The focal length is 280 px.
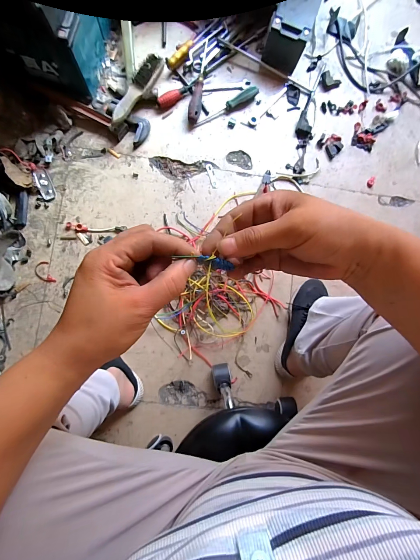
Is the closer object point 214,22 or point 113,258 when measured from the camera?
point 113,258

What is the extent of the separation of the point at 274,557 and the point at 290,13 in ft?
3.174

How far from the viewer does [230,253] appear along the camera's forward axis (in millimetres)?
218

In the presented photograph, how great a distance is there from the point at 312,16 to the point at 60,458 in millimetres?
1024

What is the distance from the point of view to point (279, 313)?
27.39 inches

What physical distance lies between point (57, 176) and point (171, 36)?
0.489 meters

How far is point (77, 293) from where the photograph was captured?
0.645ft

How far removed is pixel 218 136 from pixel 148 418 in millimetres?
728

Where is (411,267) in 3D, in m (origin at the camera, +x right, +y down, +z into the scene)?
(0.151, -0.009, 0.207)

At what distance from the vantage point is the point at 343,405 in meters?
0.348

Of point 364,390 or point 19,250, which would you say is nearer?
point 364,390

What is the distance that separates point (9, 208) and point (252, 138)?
63.0 centimetres

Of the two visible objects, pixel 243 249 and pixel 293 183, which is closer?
pixel 243 249

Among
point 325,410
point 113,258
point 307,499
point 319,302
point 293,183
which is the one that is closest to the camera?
point 113,258

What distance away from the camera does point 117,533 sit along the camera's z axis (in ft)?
0.932

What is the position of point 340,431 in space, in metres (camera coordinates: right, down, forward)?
(0.163, 0.189, 0.345)

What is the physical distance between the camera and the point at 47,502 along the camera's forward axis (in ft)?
0.838

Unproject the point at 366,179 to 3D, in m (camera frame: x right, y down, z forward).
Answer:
(0.430, -0.277, 0.758)

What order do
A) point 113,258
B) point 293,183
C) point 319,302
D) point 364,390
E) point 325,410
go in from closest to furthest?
1. point 113,258
2. point 364,390
3. point 325,410
4. point 319,302
5. point 293,183

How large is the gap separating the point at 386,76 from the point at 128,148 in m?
0.748

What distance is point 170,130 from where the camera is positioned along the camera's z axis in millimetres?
721

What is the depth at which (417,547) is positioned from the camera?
0.154m

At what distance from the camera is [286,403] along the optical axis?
646 mm
